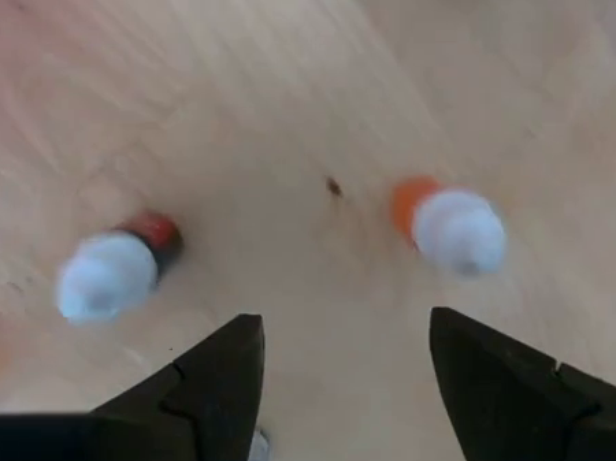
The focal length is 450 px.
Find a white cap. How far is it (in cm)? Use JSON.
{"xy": [107, 278], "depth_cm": 10.6}
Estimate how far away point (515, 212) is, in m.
0.136
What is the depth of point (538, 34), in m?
0.122
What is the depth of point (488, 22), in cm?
12.0
